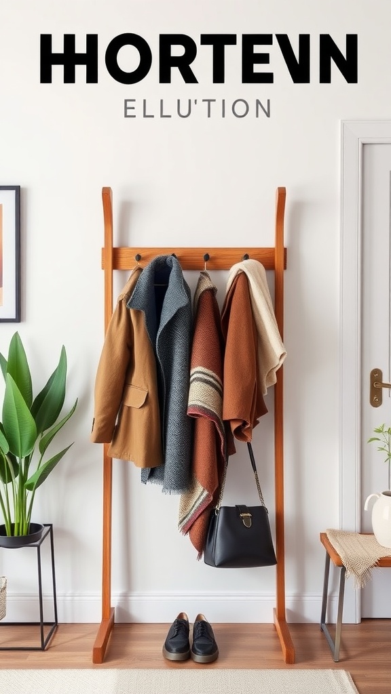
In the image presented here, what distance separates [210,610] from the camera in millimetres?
2168

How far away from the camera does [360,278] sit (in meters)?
2.17

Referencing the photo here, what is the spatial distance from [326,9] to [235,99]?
19.4 inches

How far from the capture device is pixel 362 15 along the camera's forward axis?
2139 mm

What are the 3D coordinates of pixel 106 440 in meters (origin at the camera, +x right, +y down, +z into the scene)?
(-0.32, 0.33, 1.97)

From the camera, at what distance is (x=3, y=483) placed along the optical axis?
6.73 ft

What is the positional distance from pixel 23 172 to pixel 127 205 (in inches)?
16.8

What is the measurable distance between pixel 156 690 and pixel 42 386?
114 centimetres

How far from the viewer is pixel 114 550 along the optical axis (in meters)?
2.19

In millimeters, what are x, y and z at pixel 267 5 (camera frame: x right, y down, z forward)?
(276, -1318, 2133)

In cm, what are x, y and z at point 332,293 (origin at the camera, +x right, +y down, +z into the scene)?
(54, -21, 218)

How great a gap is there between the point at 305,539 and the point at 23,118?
1.99m

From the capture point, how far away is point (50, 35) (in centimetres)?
215

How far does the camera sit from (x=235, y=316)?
6.39 ft

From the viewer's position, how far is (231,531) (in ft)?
6.26

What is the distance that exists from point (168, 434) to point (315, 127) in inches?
51.6

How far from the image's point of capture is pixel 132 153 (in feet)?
7.07

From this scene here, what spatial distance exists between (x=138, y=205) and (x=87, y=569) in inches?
57.2
